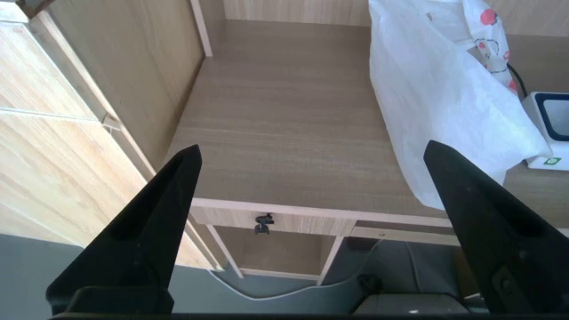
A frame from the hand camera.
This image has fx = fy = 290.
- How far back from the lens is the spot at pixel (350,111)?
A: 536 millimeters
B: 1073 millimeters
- A
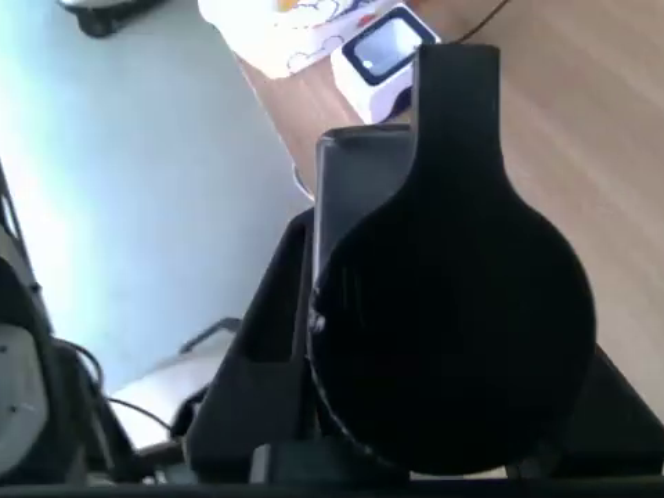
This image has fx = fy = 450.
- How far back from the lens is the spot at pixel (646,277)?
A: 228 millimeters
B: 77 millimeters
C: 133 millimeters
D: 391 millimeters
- D
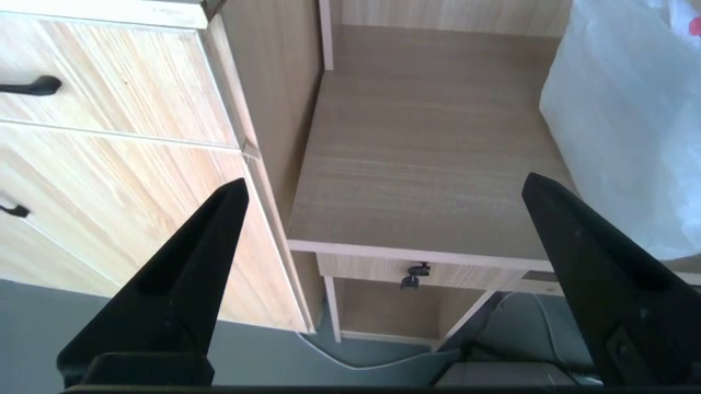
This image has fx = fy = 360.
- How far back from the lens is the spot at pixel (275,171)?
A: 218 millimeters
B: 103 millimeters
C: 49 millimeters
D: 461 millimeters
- D
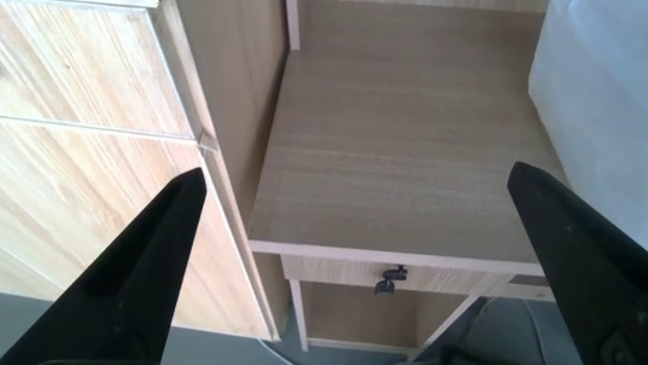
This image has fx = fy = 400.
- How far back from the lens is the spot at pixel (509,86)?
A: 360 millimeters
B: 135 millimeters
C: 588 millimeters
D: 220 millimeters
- C
